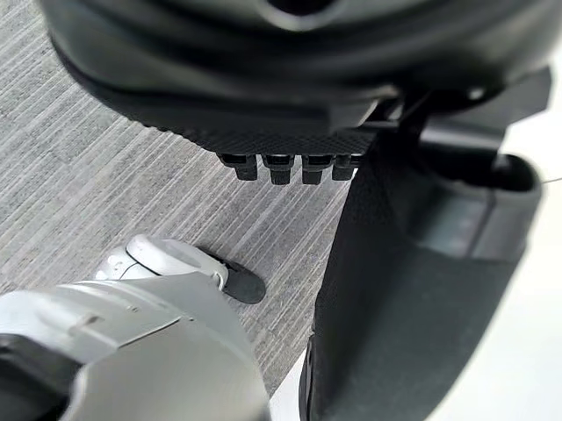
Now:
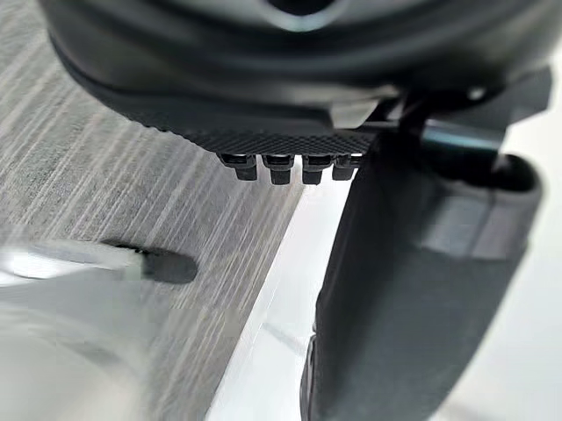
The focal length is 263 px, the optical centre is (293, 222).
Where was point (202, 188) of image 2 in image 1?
[287, 215]
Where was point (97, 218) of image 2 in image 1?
[195, 226]
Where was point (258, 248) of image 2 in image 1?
hidden
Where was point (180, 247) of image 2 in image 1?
[255, 267]
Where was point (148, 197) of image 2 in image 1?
[239, 216]
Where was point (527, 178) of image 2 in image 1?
on the gripper
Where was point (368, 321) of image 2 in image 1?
on the gripper
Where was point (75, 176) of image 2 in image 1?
[187, 187]
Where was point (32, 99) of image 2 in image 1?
hidden
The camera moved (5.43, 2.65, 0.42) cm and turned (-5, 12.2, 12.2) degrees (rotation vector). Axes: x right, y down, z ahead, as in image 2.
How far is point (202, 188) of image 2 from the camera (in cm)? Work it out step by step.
Match in image 1: (287, 215)
Lens distortion: small
Without the rotation = (287, 215) rotated by (5, -12.2, -12.2) degrees = (226, 199)
Disparity in x = 226 - 202 = 24 px
Pixels from centre = 226 - 293 = -67 px
Depth = (focal length * move right - pixels from centre * move ahead) / disparity = (263 * 5.43 - (-67) * 0.42) / 24 = (1428.09 - (-28.14)) / 24 = 1456.23 / 24 = 60.7 cm
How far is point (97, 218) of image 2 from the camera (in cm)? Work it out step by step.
Match in image 1: (195, 226)
Lens distortion: small
Without the rotation = (195, 226) rotated by (5, -12.2, -12.2) degrees = (126, 232)
Disparity in x = 126 - 97 = 29 px
Pixels from centre = 126 - 293 = -167 px
Depth = (focal length * move right - pixels from centre * move ahead) / disparity = (263 * 5.43 - (-167) * 0.42) / 29 = (1428.09 - (-70.14)) / 29 = 1498.23 / 29 = 51.7 cm
